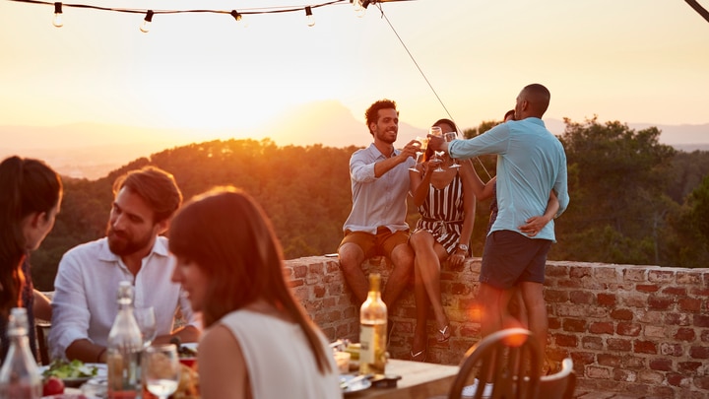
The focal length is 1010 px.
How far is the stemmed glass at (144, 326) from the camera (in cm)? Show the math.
Endpoints: (142, 307), (148, 346)
True span ~ 10.6 cm
Span in pixels = sqrt((148 - 142)**2 + (346 - 307)**2) = 39 px
Distance = focal length * true span / span in pixels = 1010 * 10.6 / 39 = 274.5 cm
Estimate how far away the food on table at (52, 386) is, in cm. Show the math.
Endpoints: (42, 386), (64, 386)
True span ~ 5.7 cm
Span in pixels = 64 - 42 = 22 px
Distance = focal length * true span / span in pixels = 1010 * 5.7 / 22 = 261.7 cm
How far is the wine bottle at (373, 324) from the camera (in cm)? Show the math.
Endpoints: (374, 273), (373, 375)
True span ~ 30.7 cm
Span in pixels = sqrt((374 - 373)**2 + (375 - 273)**2) = 102 px
Distance = focal length * true span / span in pixels = 1010 * 30.7 / 102 = 304.0 cm
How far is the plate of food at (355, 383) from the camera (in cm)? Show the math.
Endpoints: (340, 384), (372, 382)
True span ~ 9.2 cm
Span in pixels = sqrt((372 - 340)**2 + (384 - 382)**2) = 32 px
Distance = focal length * true span / span in pixels = 1010 * 9.2 / 32 = 290.4 cm
